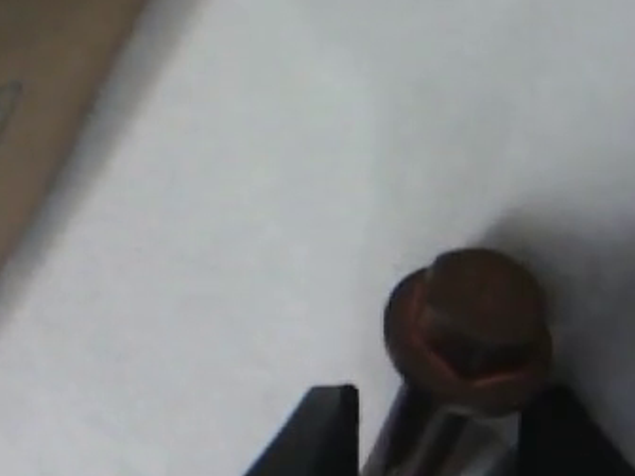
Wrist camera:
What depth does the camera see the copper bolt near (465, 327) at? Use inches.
It's about 3.9 inches away.
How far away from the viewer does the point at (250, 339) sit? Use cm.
The point at (250, 339) sits about 15.2 centimetres away.
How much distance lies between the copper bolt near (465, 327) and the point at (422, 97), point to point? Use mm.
About 29 millimetres, straight-line.
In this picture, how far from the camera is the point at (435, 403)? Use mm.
Somewhere near 102 millimetres.
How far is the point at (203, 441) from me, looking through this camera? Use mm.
Estimated at 172 millimetres.
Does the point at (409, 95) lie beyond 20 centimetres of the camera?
no
